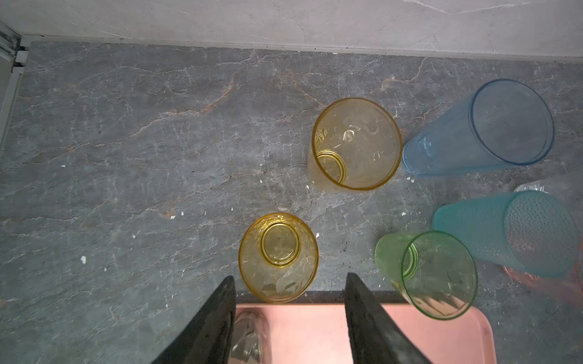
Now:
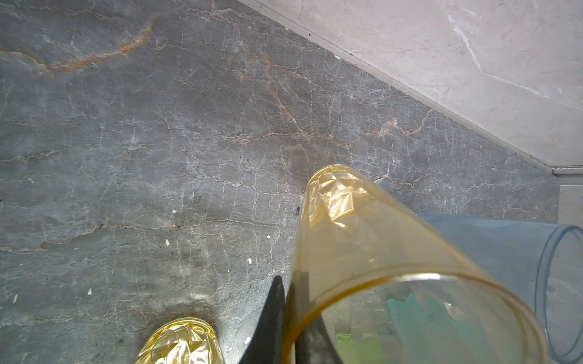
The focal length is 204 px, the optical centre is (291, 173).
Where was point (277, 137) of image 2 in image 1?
[308, 112]
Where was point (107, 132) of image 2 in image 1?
[225, 133]
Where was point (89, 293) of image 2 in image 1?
[232, 209]
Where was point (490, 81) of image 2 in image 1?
[463, 16]
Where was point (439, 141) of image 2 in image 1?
[441, 78]
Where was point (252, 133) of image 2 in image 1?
[292, 114]
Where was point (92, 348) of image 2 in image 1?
[238, 236]
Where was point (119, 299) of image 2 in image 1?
[245, 212]
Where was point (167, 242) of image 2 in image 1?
[261, 181]
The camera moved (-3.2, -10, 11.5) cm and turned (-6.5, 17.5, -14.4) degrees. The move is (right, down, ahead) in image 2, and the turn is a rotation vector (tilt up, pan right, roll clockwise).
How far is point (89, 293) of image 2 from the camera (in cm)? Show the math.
Match in image 1: (232, 209)
Lens distortion: small, but non-square pixels can throw off triangulation
Depth ~ 15.2 cm
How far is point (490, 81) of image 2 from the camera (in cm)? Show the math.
Match in image 1: (463, 16)
Lens distortion: small, but non-square pixels can throw off triangulation
Depth ~ 25.8 cm
